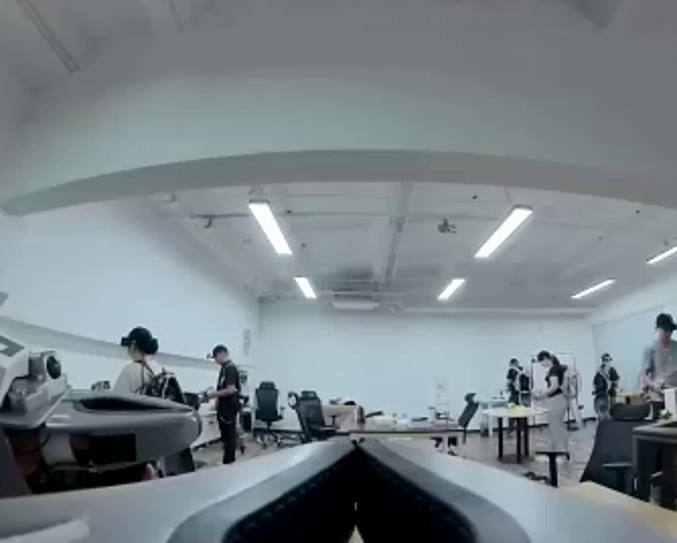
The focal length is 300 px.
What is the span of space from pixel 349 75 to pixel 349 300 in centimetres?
447.3

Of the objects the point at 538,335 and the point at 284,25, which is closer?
the point at 284,25

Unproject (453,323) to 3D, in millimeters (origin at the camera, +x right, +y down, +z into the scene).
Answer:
(2168, 964, 5494)

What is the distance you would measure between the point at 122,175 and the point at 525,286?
6.338 m

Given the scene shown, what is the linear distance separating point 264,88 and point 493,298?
5446mm

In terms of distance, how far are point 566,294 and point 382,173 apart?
5954mm

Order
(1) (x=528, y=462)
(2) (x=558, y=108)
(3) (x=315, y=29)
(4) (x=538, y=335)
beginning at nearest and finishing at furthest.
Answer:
(2) (x=558, y=108)
(3) (x=315, y=29)
(1) (x=528, y=462)
(4) (x=538, y=335)

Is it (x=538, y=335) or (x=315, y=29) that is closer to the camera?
(x=315, y=29)

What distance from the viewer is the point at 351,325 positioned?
5673 millimetres

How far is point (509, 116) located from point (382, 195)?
8.568 ft

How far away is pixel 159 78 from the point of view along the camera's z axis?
1549 mm

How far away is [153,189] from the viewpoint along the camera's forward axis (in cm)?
153.1

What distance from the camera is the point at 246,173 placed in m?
1.413

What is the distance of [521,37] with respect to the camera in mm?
1485

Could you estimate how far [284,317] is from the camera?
5833mm

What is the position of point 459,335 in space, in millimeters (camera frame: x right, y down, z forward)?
(2270, 1187, 5411)

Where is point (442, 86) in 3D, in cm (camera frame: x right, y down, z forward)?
(49.4, -91.9, 134.8)

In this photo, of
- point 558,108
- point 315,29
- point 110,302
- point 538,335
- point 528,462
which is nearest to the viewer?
point 558,108

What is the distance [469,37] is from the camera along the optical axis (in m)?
1.480

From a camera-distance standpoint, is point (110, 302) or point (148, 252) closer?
point (110, 302)

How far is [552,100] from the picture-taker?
130.1cm

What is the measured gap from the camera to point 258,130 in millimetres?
1327

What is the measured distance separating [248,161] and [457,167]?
36.54 inches
